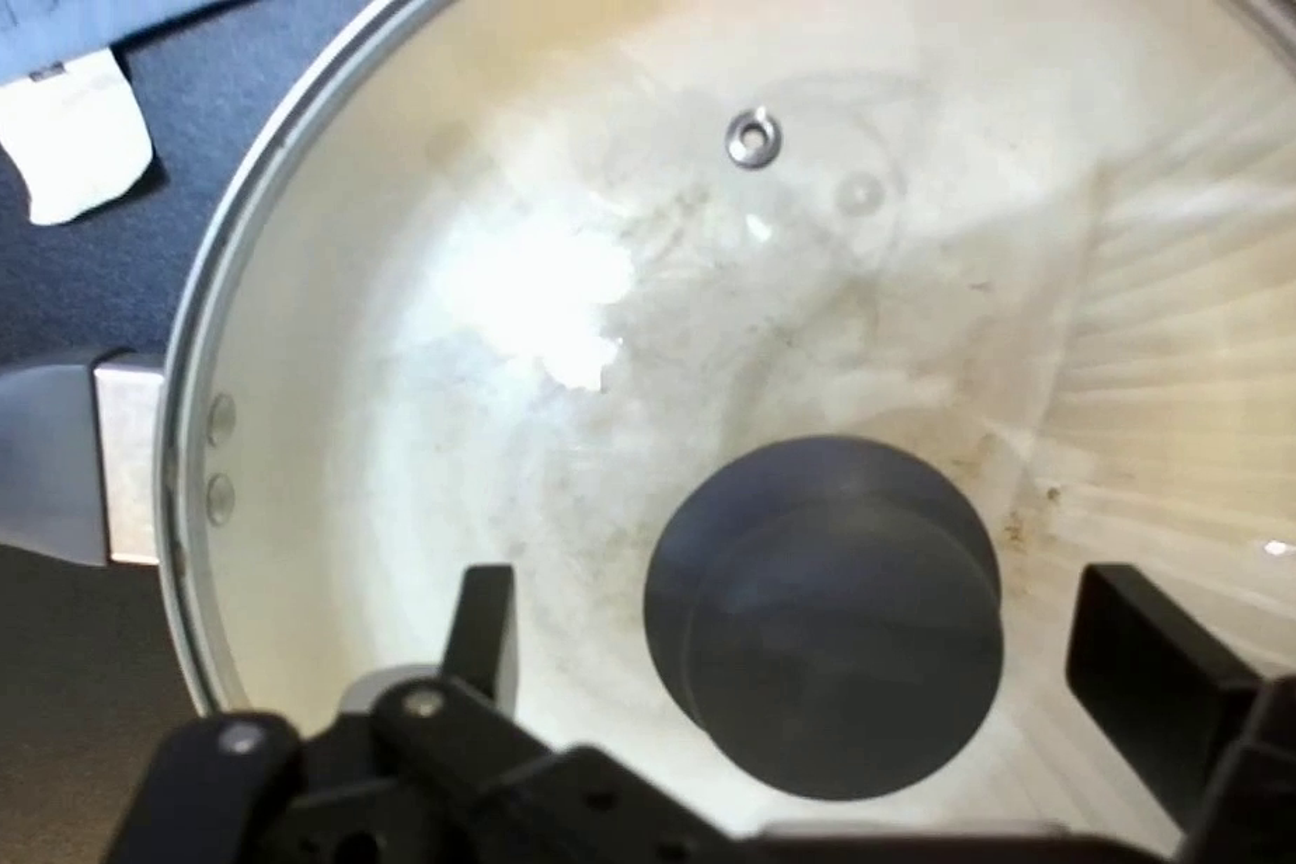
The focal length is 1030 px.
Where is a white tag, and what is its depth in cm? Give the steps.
Pixel: (70, 145)
Edge pixels: (13, 162), (142, 113)
Apparent span = sqrt((142 - 13)^2 + (162 - 113)^2) = 138 px
Physical span: about 3.6 cm
Distance = focal length * physical span / apparent span = 1030 * 3.6 / 138 = 26.9 cm
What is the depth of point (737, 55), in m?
0.253
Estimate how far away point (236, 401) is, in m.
0.226
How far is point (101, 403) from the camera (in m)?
0.220
